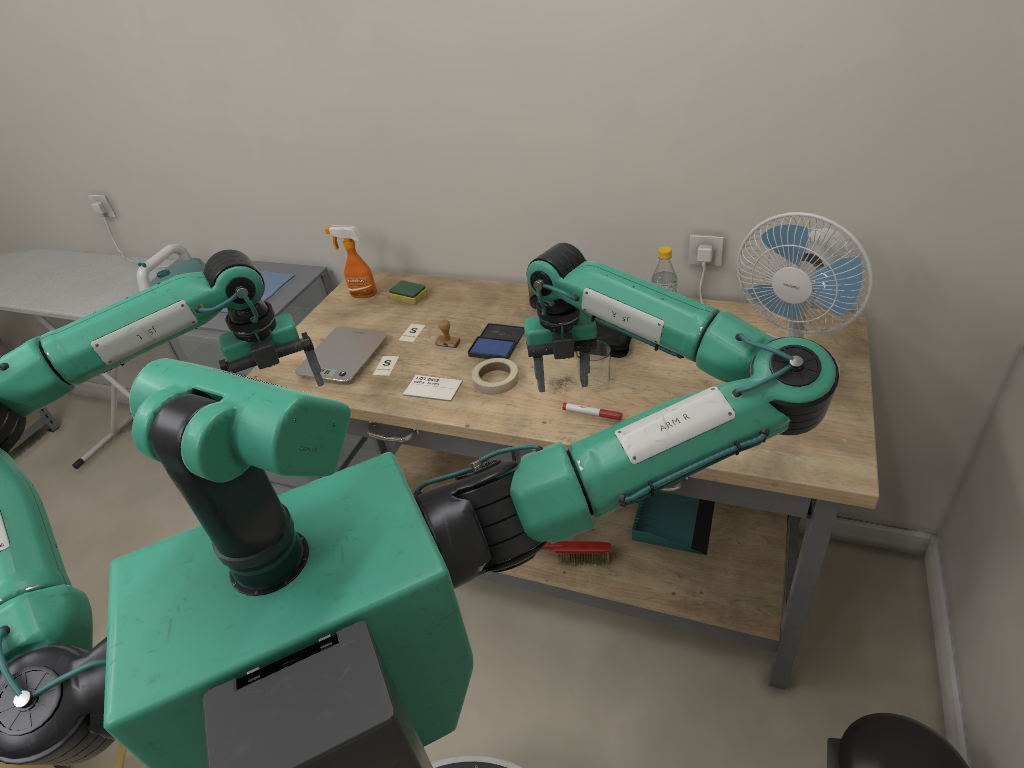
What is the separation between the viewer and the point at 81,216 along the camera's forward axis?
2482 millimetres

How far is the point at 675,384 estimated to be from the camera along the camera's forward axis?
1.522 metres

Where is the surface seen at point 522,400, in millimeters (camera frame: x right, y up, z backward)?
(24, -38, -1541)

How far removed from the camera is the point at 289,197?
207.7 centimetres

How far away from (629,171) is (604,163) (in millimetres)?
66

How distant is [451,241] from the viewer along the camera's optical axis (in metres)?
1.969

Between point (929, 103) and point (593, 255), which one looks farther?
point (593, 255)

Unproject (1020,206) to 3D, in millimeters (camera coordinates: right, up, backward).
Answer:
(1079, 377, -1403)

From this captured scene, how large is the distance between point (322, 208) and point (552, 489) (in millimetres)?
1590

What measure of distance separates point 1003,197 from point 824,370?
3.269ft

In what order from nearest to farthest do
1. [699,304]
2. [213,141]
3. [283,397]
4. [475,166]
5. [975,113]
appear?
[283,397], [699,304], [975,113], [475,166], [213,141]

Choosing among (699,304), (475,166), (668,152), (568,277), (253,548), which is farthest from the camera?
(475,166)

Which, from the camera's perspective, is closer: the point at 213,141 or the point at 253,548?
the point at 253,548

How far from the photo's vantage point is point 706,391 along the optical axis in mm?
800

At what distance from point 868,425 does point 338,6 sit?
5.156 ft

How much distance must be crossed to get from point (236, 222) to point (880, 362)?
2017mm

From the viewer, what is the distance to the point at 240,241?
2275 millimetres

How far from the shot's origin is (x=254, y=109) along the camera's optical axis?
6.283 feet

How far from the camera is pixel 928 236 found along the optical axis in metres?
1.503

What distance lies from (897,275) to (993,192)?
0.252m

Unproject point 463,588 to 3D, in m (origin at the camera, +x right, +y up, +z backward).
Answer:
(-0.161, -0.679, -2.193)

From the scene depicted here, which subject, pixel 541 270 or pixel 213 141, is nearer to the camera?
pixel 541 270

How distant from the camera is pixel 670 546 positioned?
1925 millimetres
